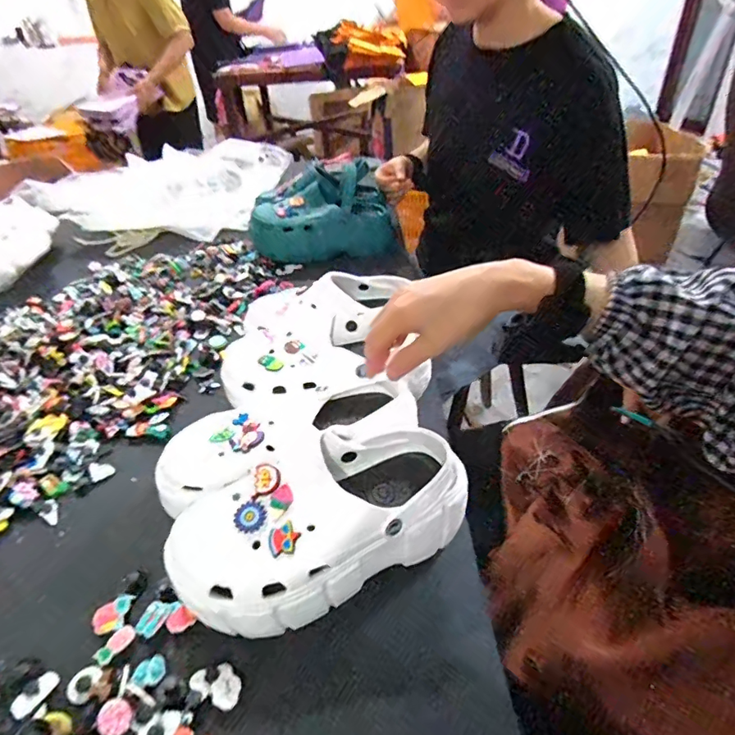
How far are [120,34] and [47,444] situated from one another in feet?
6.669

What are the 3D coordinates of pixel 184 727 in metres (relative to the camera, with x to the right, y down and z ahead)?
(-0.128, 0.252, 0.342)

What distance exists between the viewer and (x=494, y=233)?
42.17 inches

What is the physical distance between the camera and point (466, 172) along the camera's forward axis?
1.003 metres

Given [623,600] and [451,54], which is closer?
[623,600]

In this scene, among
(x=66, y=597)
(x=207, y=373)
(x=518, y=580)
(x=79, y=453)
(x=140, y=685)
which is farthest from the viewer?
(x=518, y=580)

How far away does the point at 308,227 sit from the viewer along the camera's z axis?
2.870 feet

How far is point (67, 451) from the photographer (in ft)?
1.811

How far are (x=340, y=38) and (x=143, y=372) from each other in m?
2.360

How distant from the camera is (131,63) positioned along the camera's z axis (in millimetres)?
1964

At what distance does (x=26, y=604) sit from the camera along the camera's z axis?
16.85 inches

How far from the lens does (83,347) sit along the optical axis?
2.269ft

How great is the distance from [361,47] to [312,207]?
5.341 ft

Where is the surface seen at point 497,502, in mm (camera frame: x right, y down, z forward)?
(226, 235, 851)

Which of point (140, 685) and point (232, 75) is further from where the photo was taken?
point (232, 75)

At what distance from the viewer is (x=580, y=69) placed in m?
0.742

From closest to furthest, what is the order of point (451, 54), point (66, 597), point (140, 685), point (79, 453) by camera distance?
point (140, 685)
point (66, 597)
point (79, 453)
point (451, 54)

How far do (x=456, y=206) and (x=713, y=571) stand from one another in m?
0.800

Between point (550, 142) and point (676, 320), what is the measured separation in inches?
26.45

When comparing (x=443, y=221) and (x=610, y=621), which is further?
(x=443, y=221)

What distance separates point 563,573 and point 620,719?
0.181m

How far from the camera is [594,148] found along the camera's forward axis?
83.0cm

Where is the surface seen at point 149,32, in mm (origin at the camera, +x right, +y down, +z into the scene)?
(-863, -1328, 1936)
